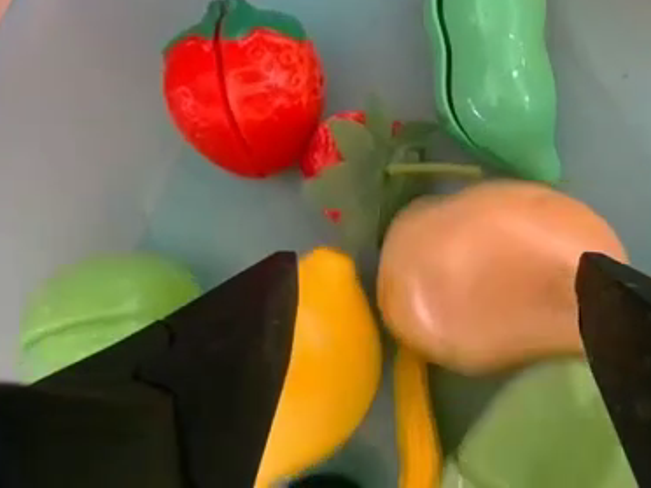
Rotating the picture 90 degrees counterclockwise, which would sit farther right, the green pod at (485,9) or the tan potato at (485,245)?

the tan potato

After a 90-degree clockwise rotation of the image, is the small red berry-like toy at (245,77) positioned above or below the green pod at (485,9)?

above

If the camera were level and pointing due north, would the green pod at (485,9) be toward the west or east?

east

In the camera image, the tan potato at (485,245) is absent from which side of the small red berry-like toy at (245,77): right or left?

left

